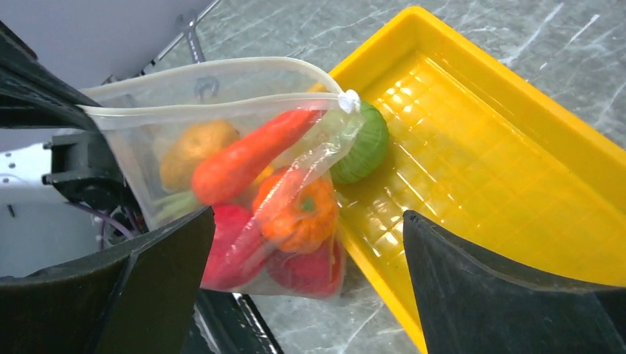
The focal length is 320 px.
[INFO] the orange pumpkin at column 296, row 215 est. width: 8 cm
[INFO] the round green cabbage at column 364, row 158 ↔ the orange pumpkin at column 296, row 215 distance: 11 cm
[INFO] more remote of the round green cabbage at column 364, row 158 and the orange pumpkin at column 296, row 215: the round green cabbage
